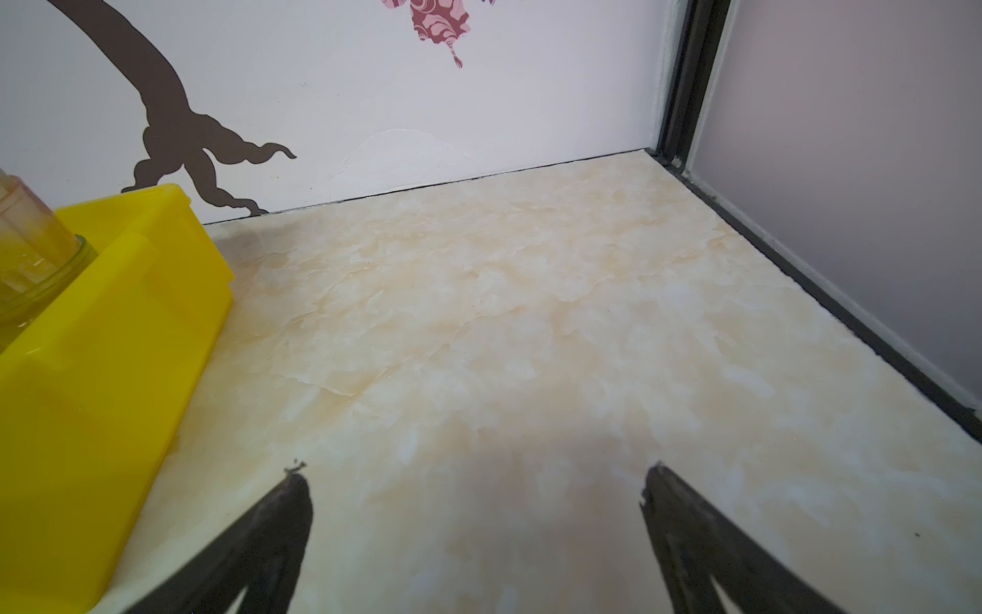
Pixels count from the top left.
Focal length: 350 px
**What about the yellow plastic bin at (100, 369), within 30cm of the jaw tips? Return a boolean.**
True

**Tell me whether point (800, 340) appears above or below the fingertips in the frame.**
Above

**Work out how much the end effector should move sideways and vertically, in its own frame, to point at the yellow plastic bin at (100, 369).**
18.6cm to the left, then 2.3cm down

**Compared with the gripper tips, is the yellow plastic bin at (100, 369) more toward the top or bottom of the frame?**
Top

